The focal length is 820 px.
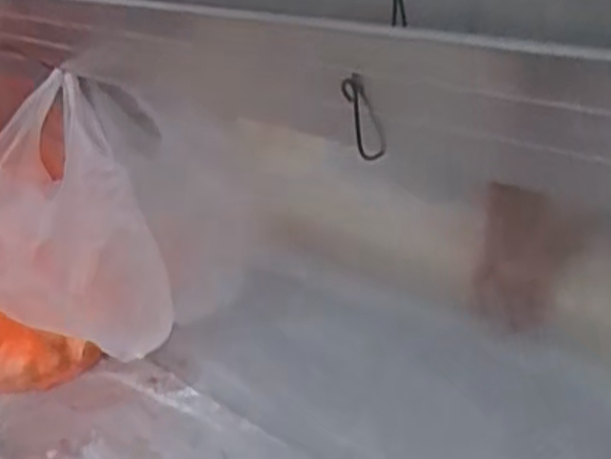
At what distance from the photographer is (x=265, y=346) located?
95.0cm

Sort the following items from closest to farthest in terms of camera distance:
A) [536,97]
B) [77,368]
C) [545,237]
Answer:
[536,97] < [545,237] < [77,368]

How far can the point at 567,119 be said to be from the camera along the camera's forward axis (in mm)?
400

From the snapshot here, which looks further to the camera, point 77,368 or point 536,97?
point 77,368

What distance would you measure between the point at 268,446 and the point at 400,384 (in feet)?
0.497

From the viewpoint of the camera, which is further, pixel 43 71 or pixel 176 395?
pixel 176 395

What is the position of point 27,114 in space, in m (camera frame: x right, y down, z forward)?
(-0.302, -0.125, 0.881)

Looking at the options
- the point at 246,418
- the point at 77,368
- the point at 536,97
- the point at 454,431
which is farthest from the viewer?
the point at 77,368

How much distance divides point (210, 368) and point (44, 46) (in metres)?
0.416

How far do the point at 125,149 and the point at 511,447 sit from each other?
47.2cm

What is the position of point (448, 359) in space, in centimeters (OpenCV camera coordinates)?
(13.7, 12.5, 79.7)

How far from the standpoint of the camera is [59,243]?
77.4 centimetres

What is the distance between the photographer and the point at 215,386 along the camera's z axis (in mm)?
932

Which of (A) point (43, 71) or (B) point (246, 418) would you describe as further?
(B) point (246, 418)

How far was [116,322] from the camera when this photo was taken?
32.37 inches

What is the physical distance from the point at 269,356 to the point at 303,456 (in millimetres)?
147

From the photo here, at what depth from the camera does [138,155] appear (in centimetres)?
83.1

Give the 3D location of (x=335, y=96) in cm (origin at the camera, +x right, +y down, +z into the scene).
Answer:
(1.8, -8.1, 50.4)

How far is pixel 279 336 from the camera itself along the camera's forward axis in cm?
95.6

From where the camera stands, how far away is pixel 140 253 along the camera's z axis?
746 millimetres

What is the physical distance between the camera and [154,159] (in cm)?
80.4

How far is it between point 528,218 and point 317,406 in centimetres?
37.5

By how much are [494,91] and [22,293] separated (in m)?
0.598
